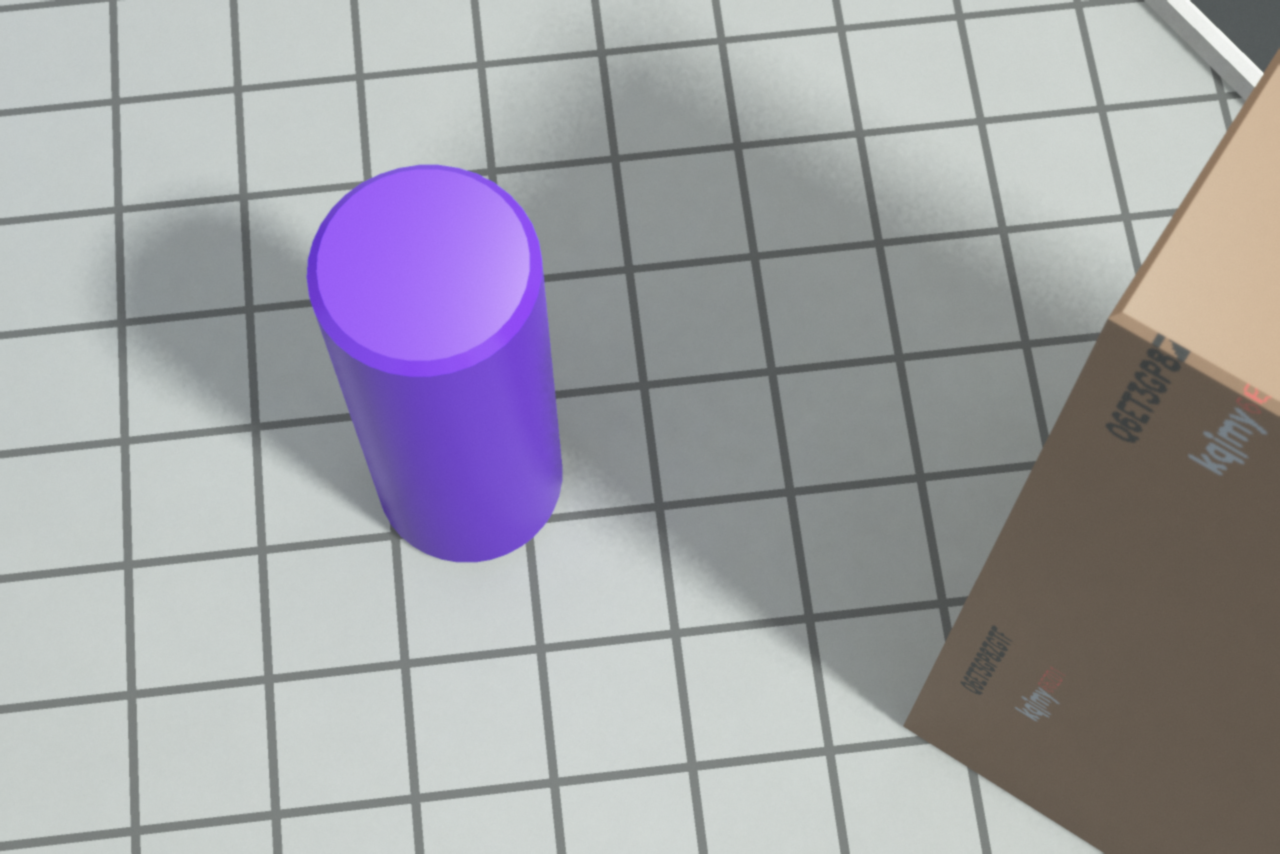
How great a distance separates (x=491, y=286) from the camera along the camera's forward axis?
0.848 ft

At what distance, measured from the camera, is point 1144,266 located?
17.9 centimetres

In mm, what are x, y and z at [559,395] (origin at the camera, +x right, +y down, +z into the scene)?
(-13, -5, 337)

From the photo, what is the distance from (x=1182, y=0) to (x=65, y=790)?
224 millimetres

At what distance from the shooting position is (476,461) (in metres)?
0.28

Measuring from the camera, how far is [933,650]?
0.32 metres

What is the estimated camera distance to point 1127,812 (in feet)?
0.94

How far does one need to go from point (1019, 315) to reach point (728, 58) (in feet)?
0.22

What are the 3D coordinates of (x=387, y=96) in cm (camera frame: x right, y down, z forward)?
(-4.3, -5.7, 35.8)

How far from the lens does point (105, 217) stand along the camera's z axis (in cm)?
34.9

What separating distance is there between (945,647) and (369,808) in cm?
9.4

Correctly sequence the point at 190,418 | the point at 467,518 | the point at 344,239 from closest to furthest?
the point at 344,239 < the point at 467,518 < the point at 190,418

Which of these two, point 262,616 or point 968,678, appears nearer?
point 968,678

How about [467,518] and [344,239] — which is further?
[467,518]

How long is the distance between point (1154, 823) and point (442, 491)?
10.9 centimetres

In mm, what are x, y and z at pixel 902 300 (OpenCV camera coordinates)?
(43, -21, 343)

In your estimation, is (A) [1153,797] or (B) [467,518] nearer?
(A) [1153,797]

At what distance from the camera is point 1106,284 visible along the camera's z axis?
1.130ft

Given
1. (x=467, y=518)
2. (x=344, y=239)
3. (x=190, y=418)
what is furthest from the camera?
(x=190, y=418)

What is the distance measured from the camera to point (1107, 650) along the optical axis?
0.24m

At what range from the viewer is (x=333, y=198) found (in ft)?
1.15

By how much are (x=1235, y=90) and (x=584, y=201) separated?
0.372 ft

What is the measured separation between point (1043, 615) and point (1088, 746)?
3.7cm
